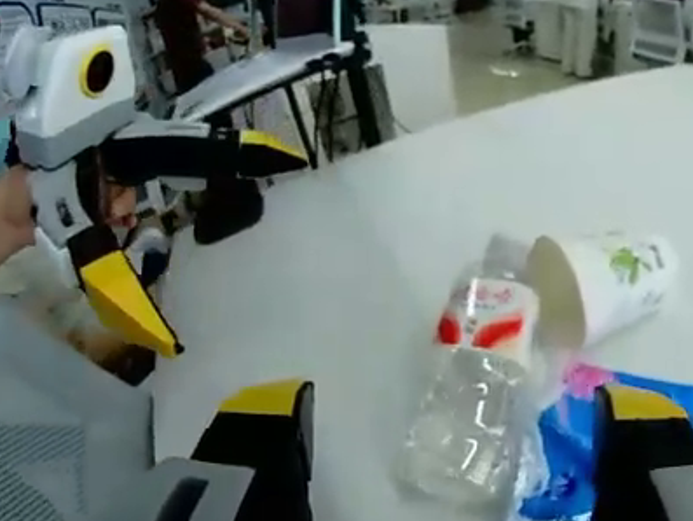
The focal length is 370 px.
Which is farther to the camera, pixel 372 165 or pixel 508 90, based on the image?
pixel 508 90

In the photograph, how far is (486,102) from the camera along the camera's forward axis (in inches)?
98.17

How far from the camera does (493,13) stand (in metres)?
3.979

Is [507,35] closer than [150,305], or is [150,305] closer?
[150,305]

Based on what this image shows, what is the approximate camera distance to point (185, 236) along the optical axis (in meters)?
0.470

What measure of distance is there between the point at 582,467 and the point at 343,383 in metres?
0.152

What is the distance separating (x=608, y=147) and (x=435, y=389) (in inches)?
14.71

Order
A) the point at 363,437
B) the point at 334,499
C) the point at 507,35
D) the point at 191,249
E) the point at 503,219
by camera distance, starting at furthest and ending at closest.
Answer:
the point at 507,35
the point at 191,249
the point at 503,219
the point at 363,437
the point at 334,499

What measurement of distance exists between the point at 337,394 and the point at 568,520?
15.5cm

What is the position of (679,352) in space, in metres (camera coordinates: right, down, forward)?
(0.198, 0.065, 0.154)

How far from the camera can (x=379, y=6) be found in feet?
14.189

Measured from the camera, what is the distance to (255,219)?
1.422 feet

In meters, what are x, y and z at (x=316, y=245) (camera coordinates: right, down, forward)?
(-0.029, -0.014, 0.361)

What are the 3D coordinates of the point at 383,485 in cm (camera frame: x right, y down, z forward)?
(1.2, 12.2, 17.5)

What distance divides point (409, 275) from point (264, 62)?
47.4 cm

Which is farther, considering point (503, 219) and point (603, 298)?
point (503, 219)

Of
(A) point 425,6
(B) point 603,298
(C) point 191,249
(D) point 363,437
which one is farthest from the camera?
(A) point 425,6

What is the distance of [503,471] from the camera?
0.132m

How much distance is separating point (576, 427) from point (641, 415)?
4.24 inches

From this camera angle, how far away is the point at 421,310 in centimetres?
26.0

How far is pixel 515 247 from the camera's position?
0.225 metres

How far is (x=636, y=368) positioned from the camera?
6.42 inches

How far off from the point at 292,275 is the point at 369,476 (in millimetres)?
197
